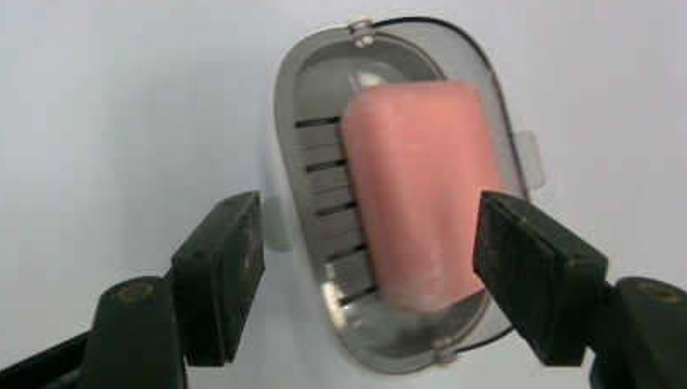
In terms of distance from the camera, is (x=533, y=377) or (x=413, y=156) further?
(x=533, y=377)

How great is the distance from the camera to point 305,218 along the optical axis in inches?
5.05

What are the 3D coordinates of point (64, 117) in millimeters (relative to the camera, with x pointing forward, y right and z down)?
(180, -137, -38)

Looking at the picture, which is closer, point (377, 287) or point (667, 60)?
point (377, 287)

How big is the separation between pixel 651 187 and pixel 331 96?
165 millimetres

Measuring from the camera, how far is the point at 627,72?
18.5 centimetres

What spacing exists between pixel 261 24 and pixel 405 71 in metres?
0.079

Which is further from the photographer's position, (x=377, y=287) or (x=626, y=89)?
(x=626, y=89)

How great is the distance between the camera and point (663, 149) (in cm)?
18.4

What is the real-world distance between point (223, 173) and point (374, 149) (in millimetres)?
84

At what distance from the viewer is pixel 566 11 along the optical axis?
186 millimetres

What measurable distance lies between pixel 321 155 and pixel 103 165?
11.5 cm

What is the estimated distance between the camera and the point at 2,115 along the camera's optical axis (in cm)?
18.0

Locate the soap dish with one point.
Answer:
[290, 242]

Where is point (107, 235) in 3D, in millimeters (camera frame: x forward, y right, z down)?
(179, -115, 20)

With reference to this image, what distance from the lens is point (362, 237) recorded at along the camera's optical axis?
0.143 m

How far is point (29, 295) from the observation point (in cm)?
17.7

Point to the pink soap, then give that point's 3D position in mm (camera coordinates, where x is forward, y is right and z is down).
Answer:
[418,206], at (131, 27, 4)

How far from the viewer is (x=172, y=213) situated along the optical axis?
180 millimetres
